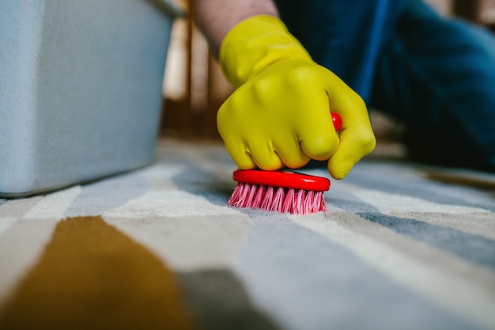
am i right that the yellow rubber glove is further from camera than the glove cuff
no
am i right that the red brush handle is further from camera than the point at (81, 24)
no
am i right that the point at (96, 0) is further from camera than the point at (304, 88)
yes
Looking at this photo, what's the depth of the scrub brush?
463 mm
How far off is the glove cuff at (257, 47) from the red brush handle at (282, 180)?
167 mm
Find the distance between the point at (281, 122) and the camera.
468 mm
